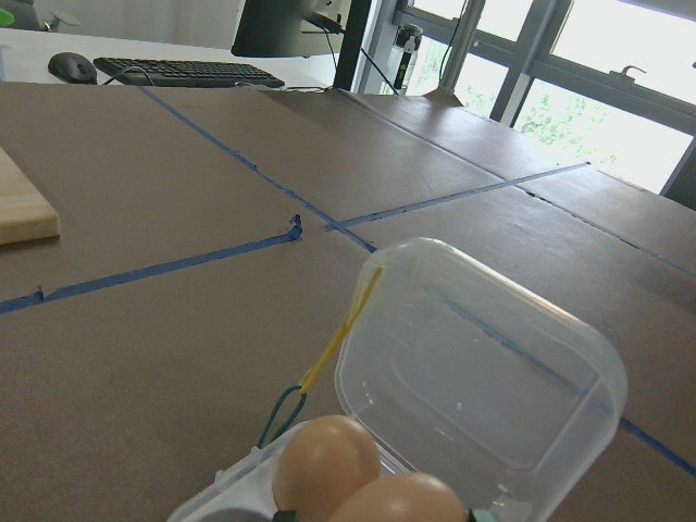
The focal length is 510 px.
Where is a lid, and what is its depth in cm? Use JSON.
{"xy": [492, 392], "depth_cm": 20.8}
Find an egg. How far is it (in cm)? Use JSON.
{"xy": [330, 459], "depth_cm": 19.1}
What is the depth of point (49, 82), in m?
0.90
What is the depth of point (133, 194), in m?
0.45
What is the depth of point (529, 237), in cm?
62.4
